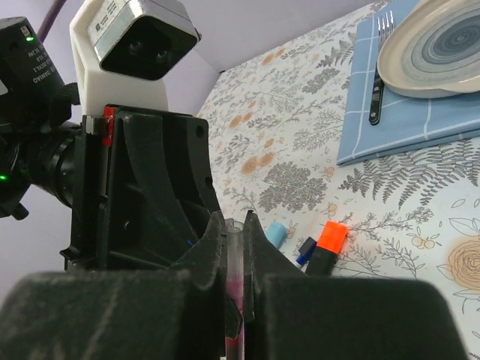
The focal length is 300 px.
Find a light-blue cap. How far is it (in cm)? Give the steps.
Location: (277, 232)
Edges: (269, 226), (283, 240)
Apparent size = sqrt((283 - 269)^2 + (240 - 226)^2) = 20 px
Actual size ≈ 2.5 cm
Depth = focal length * actual size / apparent size = 300 * 2.5 / 20 = 37.5 cm
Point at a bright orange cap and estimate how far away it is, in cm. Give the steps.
Location: (332, 238)
Edges: (327, 249), (338, 223)
Apparent size = sqrt((338 - 327)^2 + (249 - 223)^2) = 28 px
Actual size ≈ 3.1 cm
Depth = focal length * actual size / apparent size = 300 * 3.1 / 28 = 33.2 cm
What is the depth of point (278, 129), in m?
0.537
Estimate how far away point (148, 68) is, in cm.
16.2
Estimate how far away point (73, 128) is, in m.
0.201
